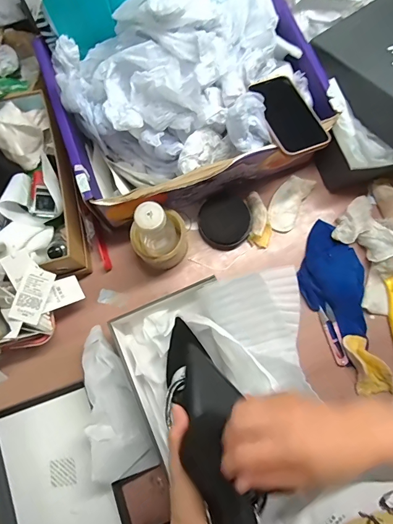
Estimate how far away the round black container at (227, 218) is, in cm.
63.8
